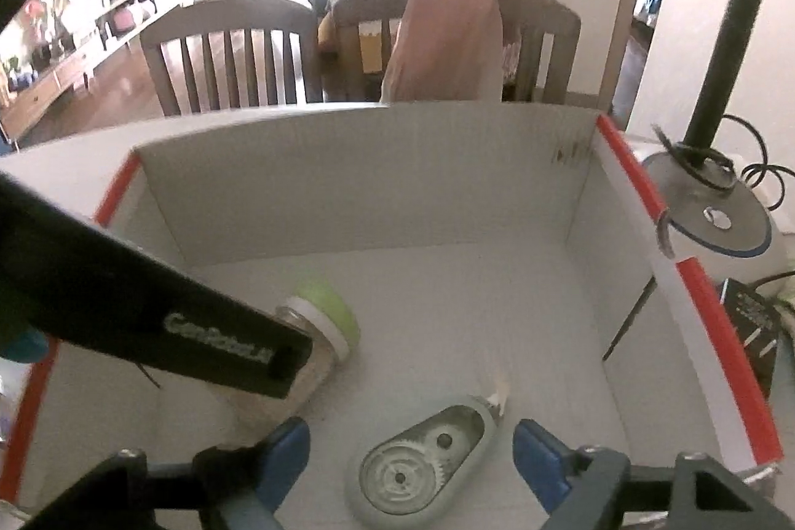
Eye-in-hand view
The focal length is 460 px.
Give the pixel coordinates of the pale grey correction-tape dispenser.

(423, 468)

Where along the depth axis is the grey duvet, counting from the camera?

not in the image

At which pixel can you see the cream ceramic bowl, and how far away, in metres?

not visible

